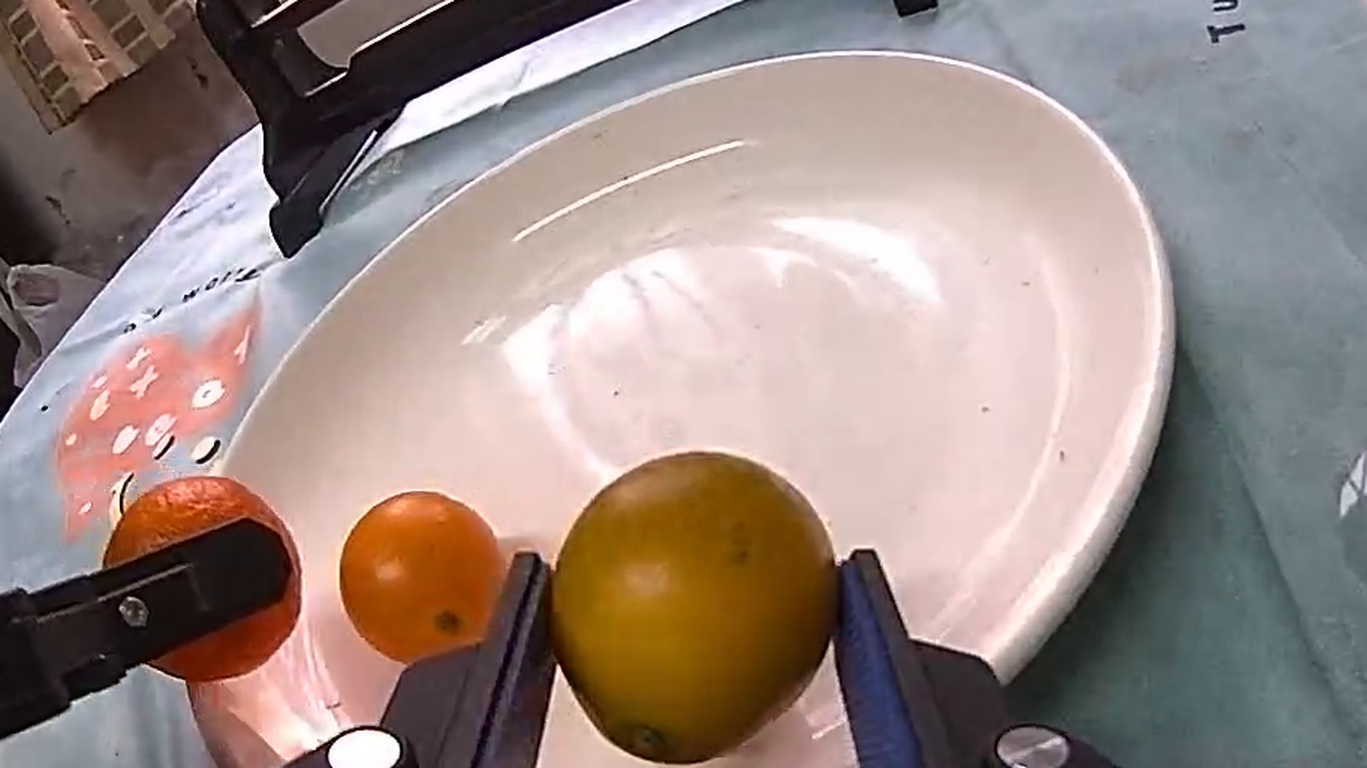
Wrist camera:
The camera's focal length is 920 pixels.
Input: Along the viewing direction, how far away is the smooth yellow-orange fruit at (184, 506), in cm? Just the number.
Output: 16.3
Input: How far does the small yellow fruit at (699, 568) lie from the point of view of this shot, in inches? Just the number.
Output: 4.1
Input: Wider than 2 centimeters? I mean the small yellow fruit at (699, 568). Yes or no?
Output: yes
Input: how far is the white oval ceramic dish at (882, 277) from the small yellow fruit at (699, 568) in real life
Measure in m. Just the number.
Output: 0.141
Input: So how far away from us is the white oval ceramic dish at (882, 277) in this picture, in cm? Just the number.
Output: 23.1
